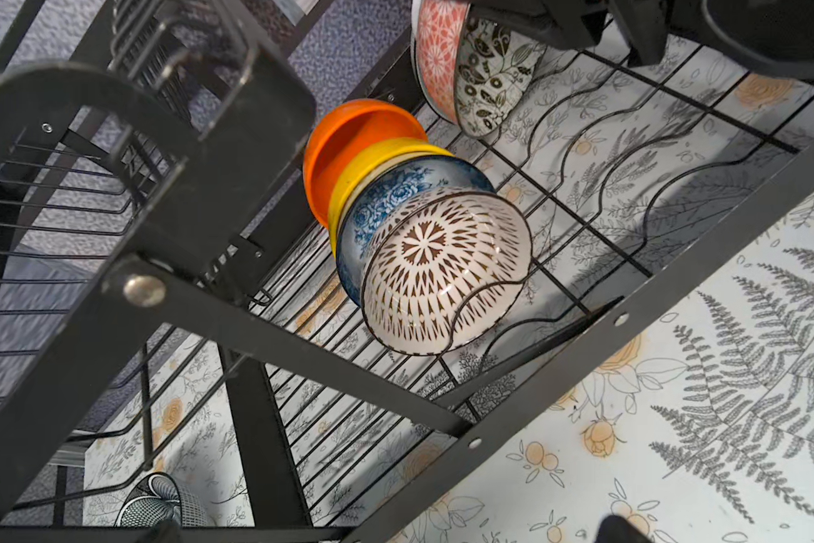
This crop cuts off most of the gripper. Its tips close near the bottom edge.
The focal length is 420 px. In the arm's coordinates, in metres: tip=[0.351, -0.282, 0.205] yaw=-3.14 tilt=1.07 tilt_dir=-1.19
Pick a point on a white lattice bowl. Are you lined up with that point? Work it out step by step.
White lattice bowl: pixel (446, 269)
Where the gripper would land if lowered vertically: (575, 534)
Offset right in the image ≈ -0.048 m
Offset up in the image ≈ 0.158 m
Image right, in the arm's axes = (cos(yaw), sin(yaw)) = (cos(-3.14), sin(-3.14)) = (-1.000, -0.002)
Image up, in the arm's axes = (-sin(yaw), cos(yaw)) = (0.002, -1.000)
Move = offset right × image right + offset up × image up = -0.048 × (-1.000, -0.002) + 0.158 × (0.002, -1.000) = (0.048, -0.158) m
Target = tip + move = (0.351, -0.282) + (0.048, -0.158) = (0.399, -0.440) m
Distance to move = √(0.048² + (-0.158)²) = 0.165 m
Lined up (within 0.02 m)? 0.165 ≥ 0.02, so no
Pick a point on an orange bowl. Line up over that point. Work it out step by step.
Orange bowl: pixel (349, 144)
Where the gripper would land if lowered vertically: (575, 534)
Offset right in the image ≈ -0.088 m
Offset up in the image ≈ 0.239 m
Image right, in the arm's axes = (cos(yaw), sin(yaw)) = (cos(-3.14), sin(-3.14)) = (-1.000, -0.002)
Image up, in the arm's axes = (-sin(yaw), cos(yaw)) = (0.002, -1.000)
Move = offset right × image right + offset up × image up = -0.088 × (-1.000, -0.002) + 0.239 × (0.002, -1.000) = (0.088, -0.239) m
Target = tip + move = (0.351, -0.282) + (0.088, -0.239) = (0.439, -0.521) m
Distance to move = √(0.088² + (-0.239)²) = 0.255 m
Lined up before moving (within 0.02 m)? 0.255 ≥ 0.02, so no
